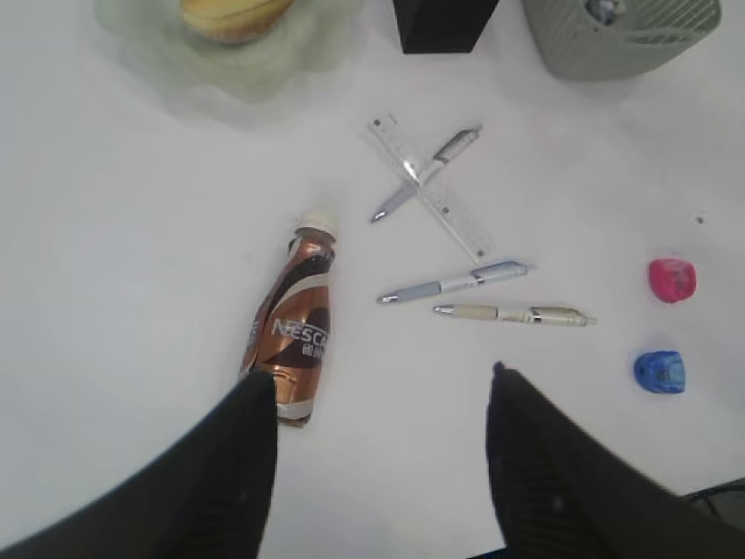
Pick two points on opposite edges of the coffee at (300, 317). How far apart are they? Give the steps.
Actual size: about 5.4 cm
Endpoints: (258, 308), (330, 325)
Apparent size = sqrt((330 - 258)^2 + (325 - 308)^2) = 74 px
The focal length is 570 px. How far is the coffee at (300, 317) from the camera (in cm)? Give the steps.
Distance from the camera = focal length * actual size / apparent size = 570 * 5.4 / 74 = 41.6 cm
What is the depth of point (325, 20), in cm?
52.4
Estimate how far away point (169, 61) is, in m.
0.51
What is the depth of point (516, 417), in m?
0.10
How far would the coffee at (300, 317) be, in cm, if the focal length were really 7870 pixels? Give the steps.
Distance from the camera = focal length * actual size / apparent size = 7870 * 5.4 / 74 = 574.3 cm
